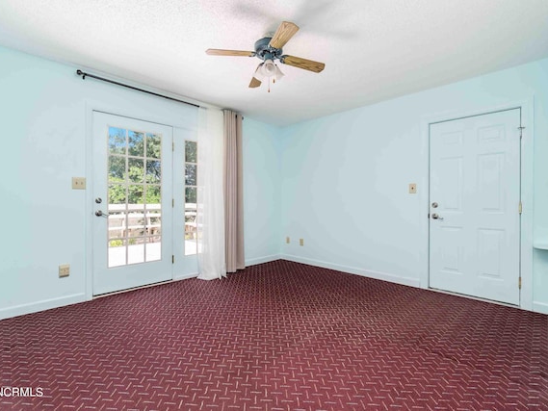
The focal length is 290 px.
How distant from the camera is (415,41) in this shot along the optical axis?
2.59m

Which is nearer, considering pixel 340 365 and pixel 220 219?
pixel 340 365

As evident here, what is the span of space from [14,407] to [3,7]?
2700 millimetres

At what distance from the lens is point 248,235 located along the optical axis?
493cm

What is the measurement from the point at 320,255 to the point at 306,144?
1.94 meters

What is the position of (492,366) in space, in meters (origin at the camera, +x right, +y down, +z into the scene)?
(1.50, 1.10, 2.02)

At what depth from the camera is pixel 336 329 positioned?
253cm

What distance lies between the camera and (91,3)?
2037mm

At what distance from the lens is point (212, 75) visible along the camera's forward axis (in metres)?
3.21

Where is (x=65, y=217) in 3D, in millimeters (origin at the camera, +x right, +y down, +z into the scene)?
(-2207, 123, 2945)

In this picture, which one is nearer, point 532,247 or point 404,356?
point 404,356

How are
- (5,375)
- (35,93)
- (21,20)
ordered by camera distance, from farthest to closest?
(35,93), (21,20), (5,375)

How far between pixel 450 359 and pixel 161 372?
2016mm

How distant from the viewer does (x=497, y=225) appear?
3.24 m

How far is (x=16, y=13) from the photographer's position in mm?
2140

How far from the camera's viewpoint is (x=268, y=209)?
527 cm

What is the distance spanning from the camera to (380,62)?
2.95 meters

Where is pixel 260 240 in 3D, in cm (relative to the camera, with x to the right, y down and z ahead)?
(-25, 62, 513)

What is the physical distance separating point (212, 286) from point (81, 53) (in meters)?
2.93

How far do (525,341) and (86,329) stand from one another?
11.9 ft

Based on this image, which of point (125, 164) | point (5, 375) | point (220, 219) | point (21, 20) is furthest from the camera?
point (220, 219)

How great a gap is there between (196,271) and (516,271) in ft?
12.6

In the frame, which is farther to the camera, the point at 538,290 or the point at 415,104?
the point at 415,104
